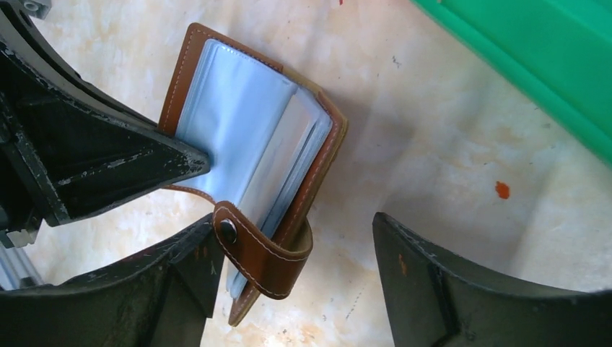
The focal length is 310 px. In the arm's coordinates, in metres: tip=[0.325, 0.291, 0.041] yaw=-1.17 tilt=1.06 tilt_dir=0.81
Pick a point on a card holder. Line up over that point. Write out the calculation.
Card holder: pixel (268, 259)
Spot straight below the gripper: (297, 218)
Offset right in the image ≈ 0.009 m, ignoring height (the point only appears left of the landing spot because of the viewpoint)
Offset up in the image ≈ -0.014 m
Image right, in the arm's axes = (cos(yaw), sin(yaw)) = (cos(-1.17), sin(-1.17)) = (0.390, -0.921)
Image up, in the arm's axes = (-sin(yaw), cos(yaw)) = (0.921, 0.390)
Move = offset right · image right + offset up · image up = 0.009 · (0.390, -0.921) + (-0.014) · (0.921, 0.390) = (-0.009, -0.014) m
New position = tip + move = (0.325, 0.291) + (-0.009, -0.014) = (0.316, 0.277) m
Distance to move = √((-0.009)² + (-0.014)²) = 0.017 m
Lined up before the move (within 0.02 m)? 0.017 < 0.02, so yes
